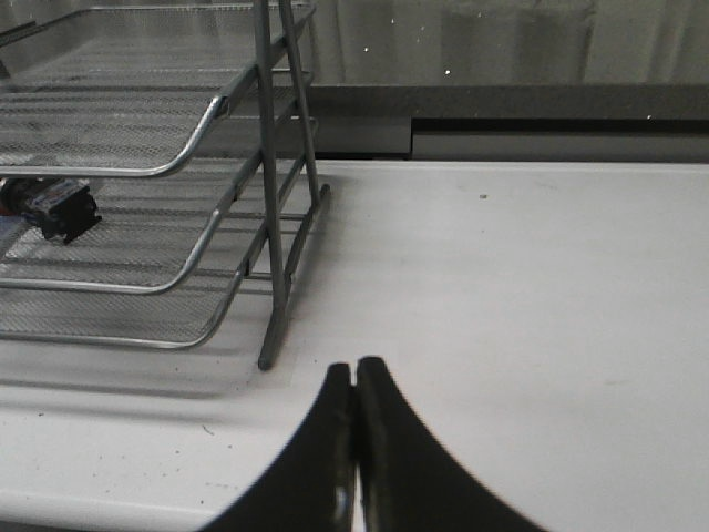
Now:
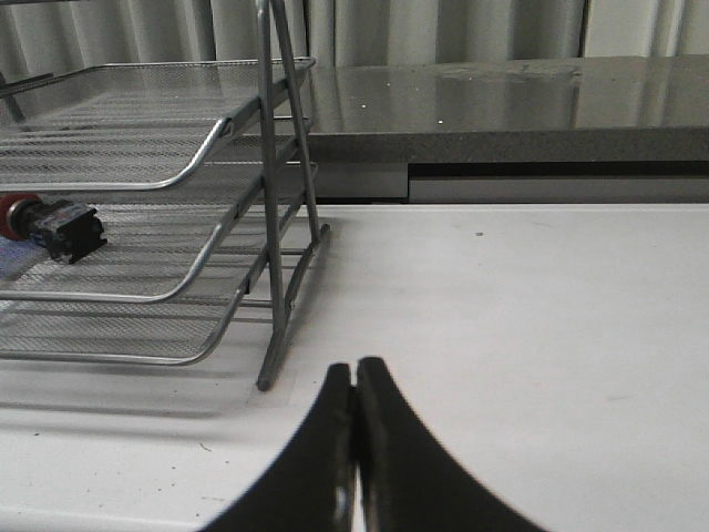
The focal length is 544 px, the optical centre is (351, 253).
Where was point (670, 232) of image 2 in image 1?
[679, 196]
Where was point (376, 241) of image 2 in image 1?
[377, 202]
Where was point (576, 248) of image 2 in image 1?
[582, 214]
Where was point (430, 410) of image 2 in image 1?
[430, 393]
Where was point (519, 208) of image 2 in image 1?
[525, 167]
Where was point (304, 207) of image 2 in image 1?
[304, 168]
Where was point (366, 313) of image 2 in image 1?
[367, 284]
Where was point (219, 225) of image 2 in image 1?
[217, 210]
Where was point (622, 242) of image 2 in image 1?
[629, 207]
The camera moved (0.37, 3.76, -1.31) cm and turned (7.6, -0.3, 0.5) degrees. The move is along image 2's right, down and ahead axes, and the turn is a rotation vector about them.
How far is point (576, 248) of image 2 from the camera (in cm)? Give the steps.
Match in image 1: (582, 214)
Lens distortion: small
Without the rotation = (582, 214) rotated by (-7.6, 0.3, -0.5) degrees = (585, 284)
Parallax in y = 284 - 248 = 36 px
Pixels from centre = 284 - 253 = 31 px
Depth = (focal length * move down - pixels from centre * move ahead) / parallax = (544 * 3.76 - 31 * (-1.31)) / 36 = (2045.44 - (-40.61)) / 36 = 2086.05 / 36 = 57.9 cm
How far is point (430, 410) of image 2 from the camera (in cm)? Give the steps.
Match in image 1: (430, 393)
Lens distortion: small
Without the rotation = (430, 393) rotated by (-7.6, 0.3, -0.5) degrees = (438, 473)
Parallax in y = 473 - 410 = 63 px
Pixels from centre = 473 - 253 = 220 px
Depth = (focal length * move down - pixels from centre * move ahead) / parallax = (544 * 3.76 - 220 * (-1.31)) / 63 = (2045.44 - (-288.2)) / 63 = 2333.64 / 63 = 37.0 cm
